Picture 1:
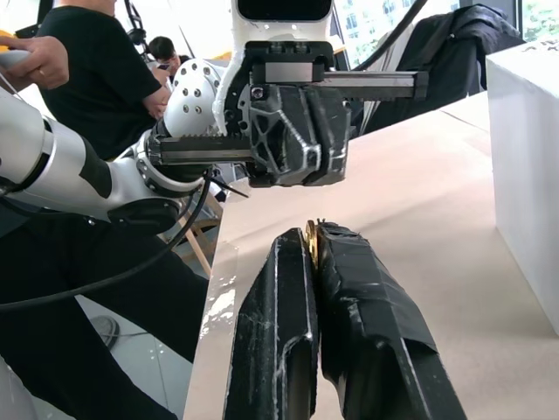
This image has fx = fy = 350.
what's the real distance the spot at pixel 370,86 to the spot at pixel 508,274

roughly 0.187 m

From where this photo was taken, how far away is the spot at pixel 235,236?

roughly 0.427 m

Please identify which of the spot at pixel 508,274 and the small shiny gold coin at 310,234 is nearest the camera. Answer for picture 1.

the small shiny gold coin at 310,234

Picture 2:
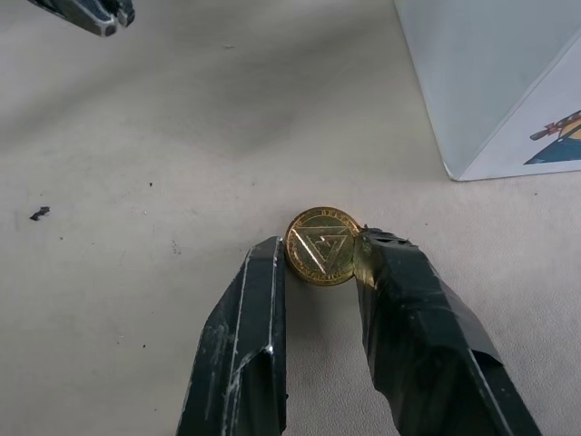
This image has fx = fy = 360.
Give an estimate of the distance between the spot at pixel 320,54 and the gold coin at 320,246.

roughly 0.075 m

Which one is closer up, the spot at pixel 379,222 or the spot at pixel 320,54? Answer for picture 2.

the spot at pixel 379,222

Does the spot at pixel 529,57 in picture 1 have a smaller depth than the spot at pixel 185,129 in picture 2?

no

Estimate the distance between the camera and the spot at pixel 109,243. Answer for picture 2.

roughly 0.109 m

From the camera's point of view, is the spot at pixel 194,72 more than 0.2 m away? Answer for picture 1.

yes

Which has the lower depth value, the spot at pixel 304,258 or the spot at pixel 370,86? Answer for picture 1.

the spot at pixel 304,258

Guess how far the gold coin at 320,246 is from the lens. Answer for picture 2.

roughly 0.101 m

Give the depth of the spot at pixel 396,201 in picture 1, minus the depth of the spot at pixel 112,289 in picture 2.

0.259 m

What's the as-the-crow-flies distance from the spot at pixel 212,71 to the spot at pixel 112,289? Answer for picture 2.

roughly 0.082 m

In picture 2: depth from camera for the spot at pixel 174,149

roughly 0.120 m

